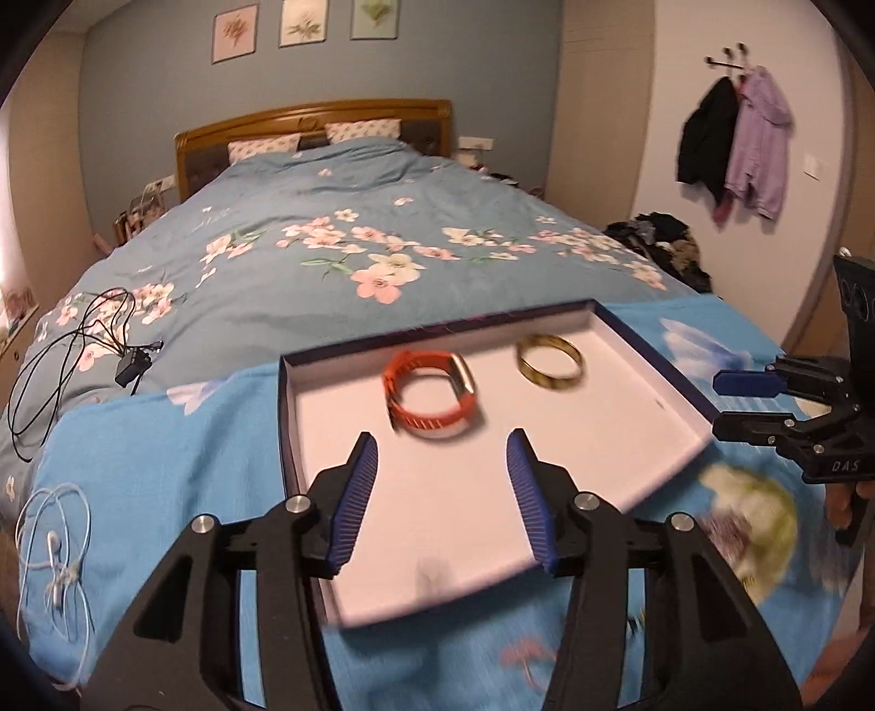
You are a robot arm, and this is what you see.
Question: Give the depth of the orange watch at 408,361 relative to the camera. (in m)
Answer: ~0.25 metres

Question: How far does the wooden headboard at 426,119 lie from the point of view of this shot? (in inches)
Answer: ~69 inches

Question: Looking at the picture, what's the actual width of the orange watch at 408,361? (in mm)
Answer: ~59 millimetres

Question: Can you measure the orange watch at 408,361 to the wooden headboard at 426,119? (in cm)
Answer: ~211 centimetres

